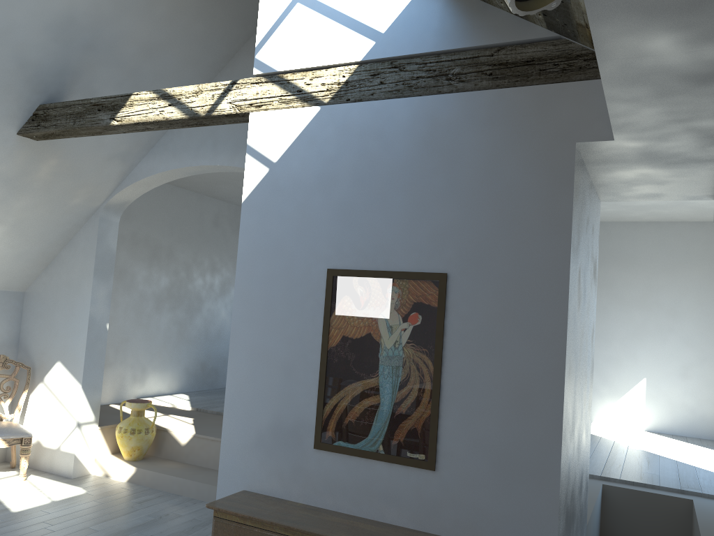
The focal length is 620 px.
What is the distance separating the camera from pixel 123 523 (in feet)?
16.5

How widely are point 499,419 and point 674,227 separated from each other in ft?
22.3

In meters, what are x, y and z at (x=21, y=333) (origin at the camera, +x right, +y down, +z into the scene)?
(-3.62, 0.70, 6.69)

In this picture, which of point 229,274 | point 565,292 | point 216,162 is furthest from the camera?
point 229,274

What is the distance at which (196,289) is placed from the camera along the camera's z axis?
923cm

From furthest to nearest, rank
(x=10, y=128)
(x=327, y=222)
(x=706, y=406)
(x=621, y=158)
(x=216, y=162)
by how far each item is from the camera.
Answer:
1. (x=706, y=406)
2. (x=216, y=162)
3. (x=10, y=128)
4. (x=327, y=222)
5. (x=621, y=158)

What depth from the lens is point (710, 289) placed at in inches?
331

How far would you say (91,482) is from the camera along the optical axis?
607cm

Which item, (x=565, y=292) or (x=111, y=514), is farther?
(x=111, y=514)

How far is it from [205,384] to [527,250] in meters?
7.32

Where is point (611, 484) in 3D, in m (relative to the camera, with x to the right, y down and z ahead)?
(2.29, 1.95, 5.58)

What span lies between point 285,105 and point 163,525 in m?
3.51

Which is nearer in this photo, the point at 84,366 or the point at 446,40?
the point at 446,40

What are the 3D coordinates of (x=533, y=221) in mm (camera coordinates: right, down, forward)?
(903, -238, 3172)

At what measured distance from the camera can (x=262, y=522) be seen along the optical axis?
327cm

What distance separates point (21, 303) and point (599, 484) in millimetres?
6116

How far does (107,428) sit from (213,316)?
325 centimetres

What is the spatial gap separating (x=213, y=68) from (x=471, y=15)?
308cm

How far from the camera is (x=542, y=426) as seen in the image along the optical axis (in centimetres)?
305

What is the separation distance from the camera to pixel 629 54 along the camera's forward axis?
2.10 metres

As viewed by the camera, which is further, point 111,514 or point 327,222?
point 111,514

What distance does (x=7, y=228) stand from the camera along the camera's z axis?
585cm

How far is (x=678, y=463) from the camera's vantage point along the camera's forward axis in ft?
21.5
